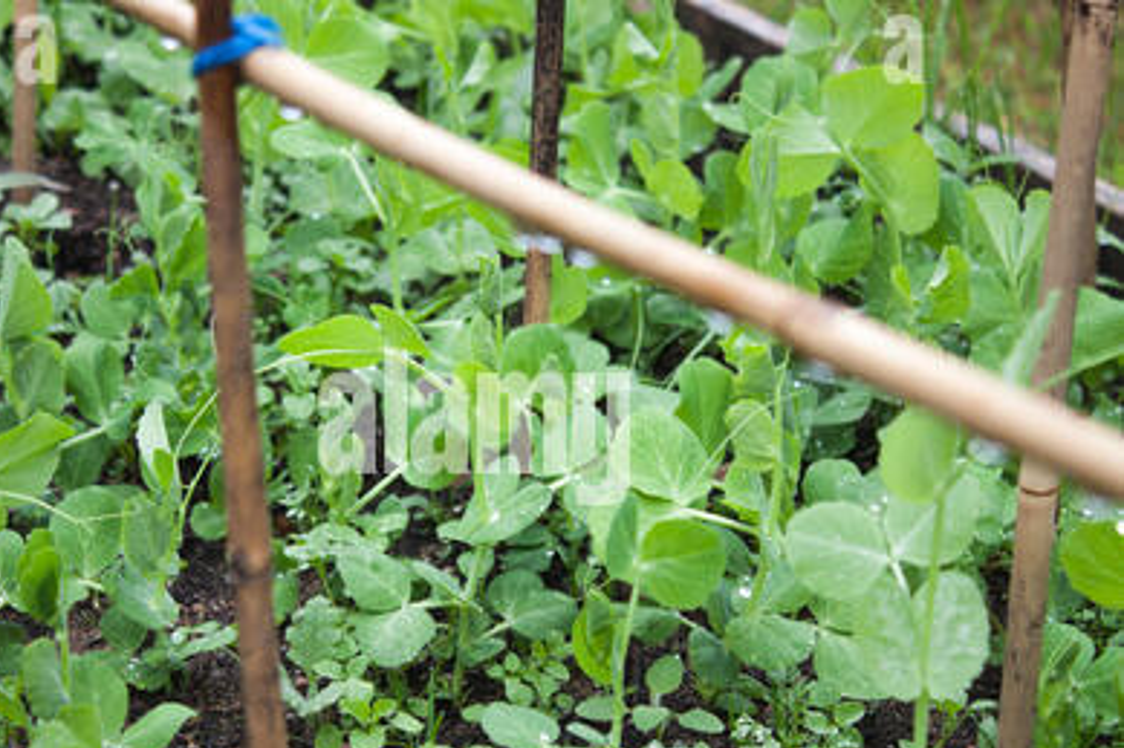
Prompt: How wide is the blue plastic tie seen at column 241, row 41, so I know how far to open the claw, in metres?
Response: 0.016 metres.

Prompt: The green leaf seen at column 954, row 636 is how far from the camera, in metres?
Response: 1.075 metres.

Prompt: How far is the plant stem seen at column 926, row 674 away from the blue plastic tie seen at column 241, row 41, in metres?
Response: 0.405 metres.

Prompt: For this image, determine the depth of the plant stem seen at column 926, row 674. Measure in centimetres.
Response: 107.7 centimetres.

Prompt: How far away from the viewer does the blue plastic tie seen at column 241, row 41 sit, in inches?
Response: 40.1 inches.

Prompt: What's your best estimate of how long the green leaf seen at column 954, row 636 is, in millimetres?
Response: 56 millimetres.

